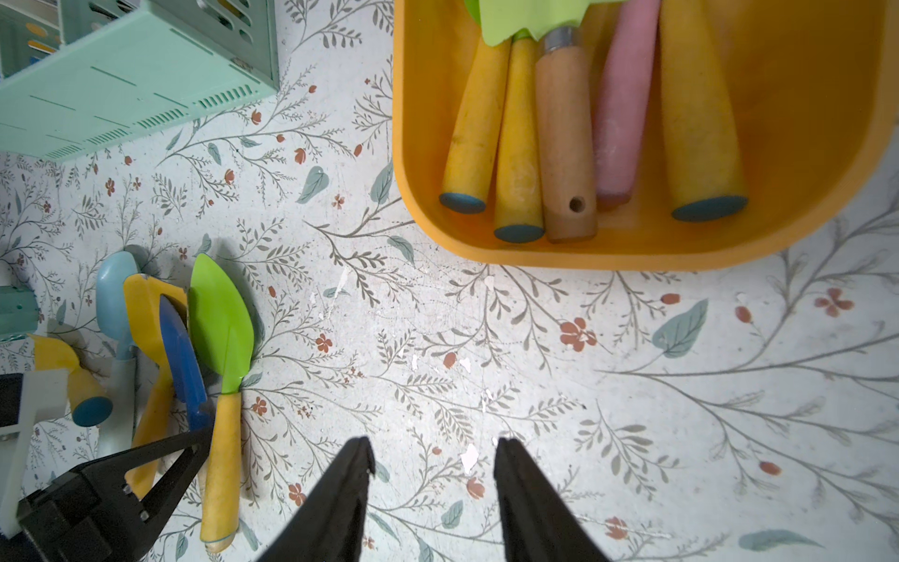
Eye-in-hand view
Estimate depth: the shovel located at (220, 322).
26.7cm
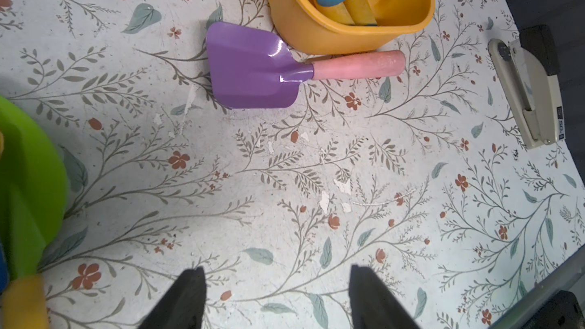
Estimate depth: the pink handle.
26.7cm
